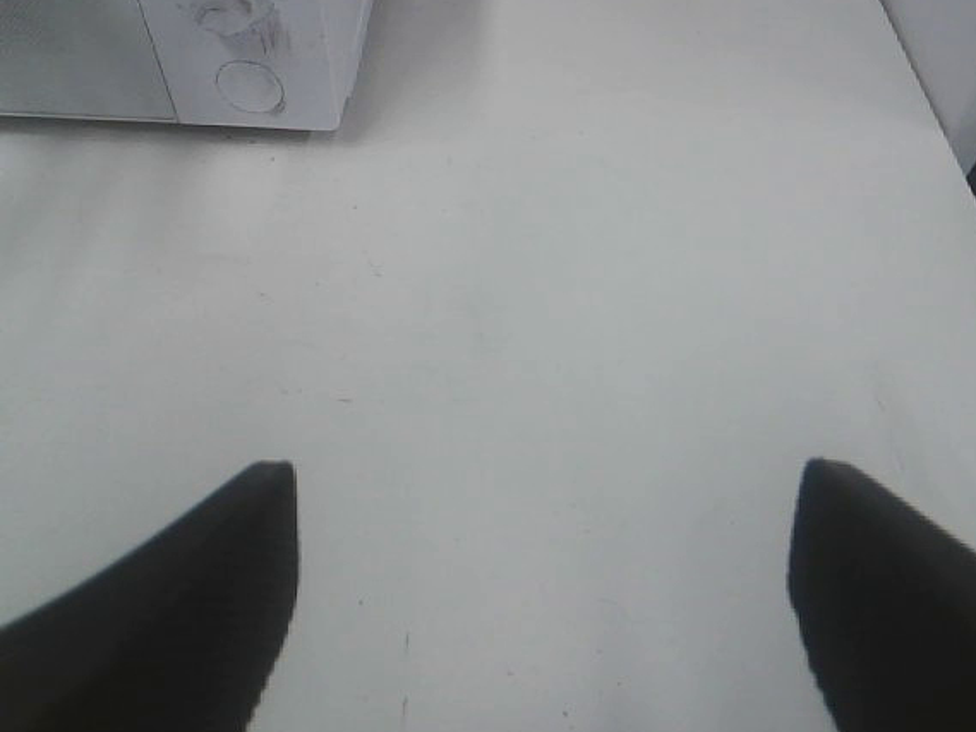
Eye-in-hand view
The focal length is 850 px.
Input: Jaw opening for the round button at pixel (249,84)?
Output: 1.4 inches
Input: I'd like the distance from the camera to the round button at pixel (249,84).
Output: 19.0 inches
